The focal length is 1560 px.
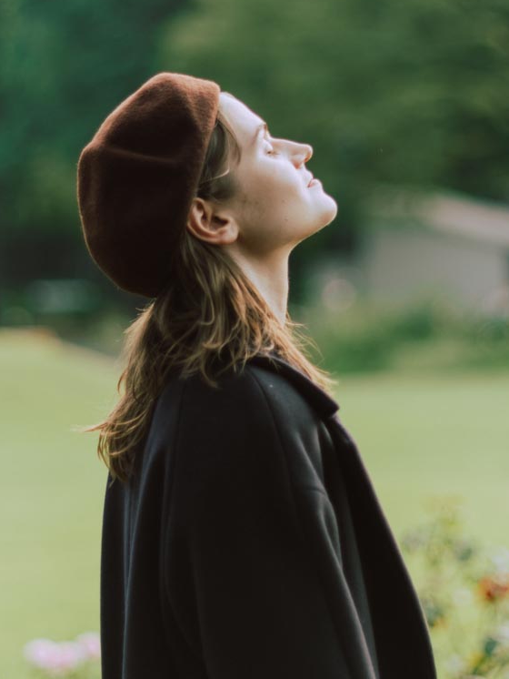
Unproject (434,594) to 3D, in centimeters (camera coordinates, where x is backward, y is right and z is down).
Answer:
(-510, 58, 82)

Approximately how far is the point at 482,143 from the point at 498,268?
610 cm

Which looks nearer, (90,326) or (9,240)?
(90,326)

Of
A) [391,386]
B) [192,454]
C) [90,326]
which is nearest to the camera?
[192,454]

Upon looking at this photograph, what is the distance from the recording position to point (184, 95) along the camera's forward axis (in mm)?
1882

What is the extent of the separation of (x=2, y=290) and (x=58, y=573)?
4105 centimetres

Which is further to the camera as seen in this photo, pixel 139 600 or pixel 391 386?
pixel 391 386

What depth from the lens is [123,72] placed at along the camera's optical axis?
1599 inches

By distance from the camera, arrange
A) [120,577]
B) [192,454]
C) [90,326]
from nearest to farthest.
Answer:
[192,454], [120,577], [90,326]

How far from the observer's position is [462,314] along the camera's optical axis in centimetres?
3257

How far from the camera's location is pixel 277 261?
2026 mm

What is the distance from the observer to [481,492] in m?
14.6

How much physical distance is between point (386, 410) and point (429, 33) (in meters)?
14.4

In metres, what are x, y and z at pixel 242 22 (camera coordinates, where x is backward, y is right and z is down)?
(-35.49, -0.28, -7.29)

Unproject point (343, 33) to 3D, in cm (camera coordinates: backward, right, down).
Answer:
(-3393, 195, -672)

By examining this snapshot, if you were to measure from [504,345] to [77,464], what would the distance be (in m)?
14.8

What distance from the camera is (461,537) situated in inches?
211

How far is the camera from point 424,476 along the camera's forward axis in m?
15.9

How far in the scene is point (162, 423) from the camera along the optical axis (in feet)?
6.05

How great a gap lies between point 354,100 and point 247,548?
33326mm

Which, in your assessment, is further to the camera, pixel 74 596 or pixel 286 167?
pixel 74 596

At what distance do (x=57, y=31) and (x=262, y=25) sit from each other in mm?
8125

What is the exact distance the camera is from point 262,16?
35.4 m
